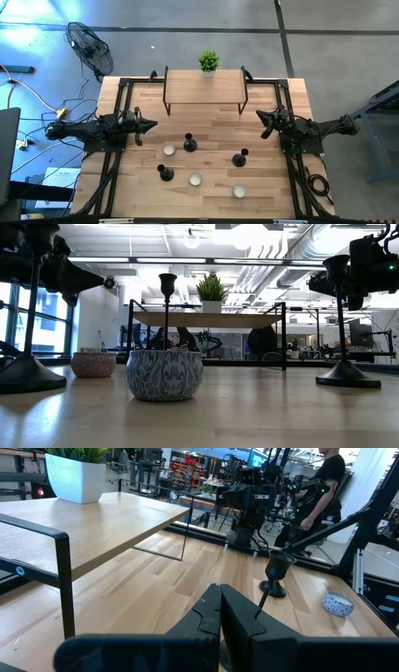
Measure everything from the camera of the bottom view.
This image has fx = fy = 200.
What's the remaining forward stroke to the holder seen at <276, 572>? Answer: 127 mm
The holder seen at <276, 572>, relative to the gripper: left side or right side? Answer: Right
